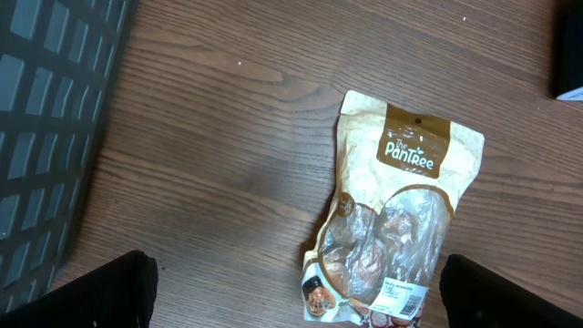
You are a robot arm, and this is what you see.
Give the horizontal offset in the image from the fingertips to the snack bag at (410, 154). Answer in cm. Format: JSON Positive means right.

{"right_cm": 11.6}

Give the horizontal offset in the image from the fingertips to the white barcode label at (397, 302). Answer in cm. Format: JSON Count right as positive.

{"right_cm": 10.1}

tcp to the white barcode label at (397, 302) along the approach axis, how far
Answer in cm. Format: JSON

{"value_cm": 12.4}

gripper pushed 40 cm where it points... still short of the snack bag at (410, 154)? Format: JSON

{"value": false}

